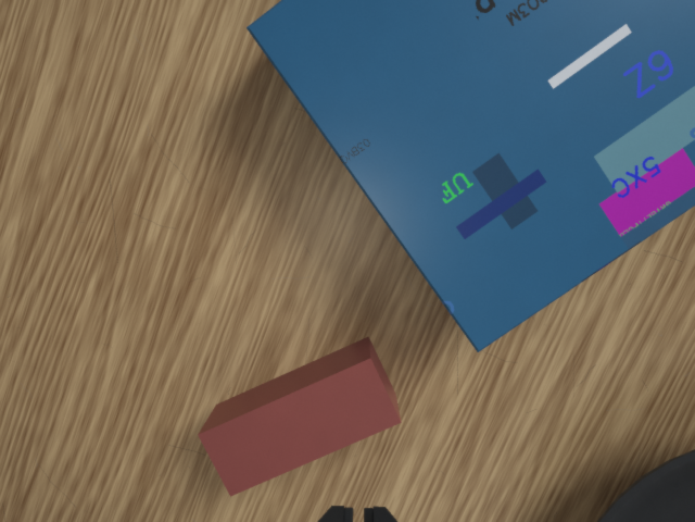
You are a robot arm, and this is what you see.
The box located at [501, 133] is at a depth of 190 mm.
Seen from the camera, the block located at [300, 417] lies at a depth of 218 mm.
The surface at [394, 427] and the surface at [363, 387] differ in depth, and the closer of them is the surface at [363, 387].
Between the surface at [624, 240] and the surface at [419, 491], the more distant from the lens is the surface at [419, 491].
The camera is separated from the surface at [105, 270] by 241 mm.
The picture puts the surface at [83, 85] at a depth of 229 mm.
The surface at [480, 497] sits 254 mm from the camera.
